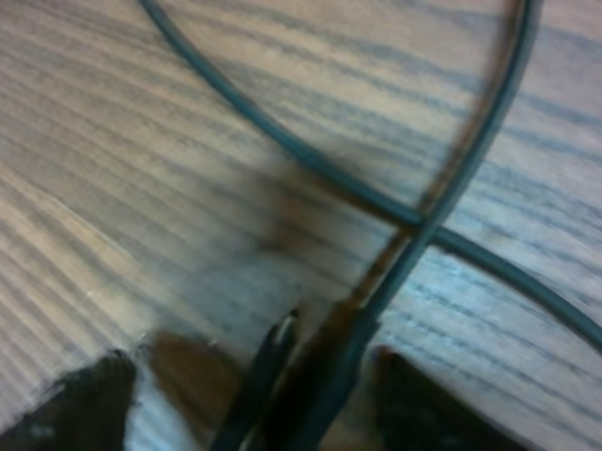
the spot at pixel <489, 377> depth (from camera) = 0.102 m
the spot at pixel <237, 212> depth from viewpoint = 0.108 m
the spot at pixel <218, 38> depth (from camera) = 0.112 m
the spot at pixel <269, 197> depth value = 0.108 m
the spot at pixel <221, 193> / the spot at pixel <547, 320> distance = 0.086 m
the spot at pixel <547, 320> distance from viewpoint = 0.102 m
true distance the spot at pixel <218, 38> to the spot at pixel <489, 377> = 0.113 m
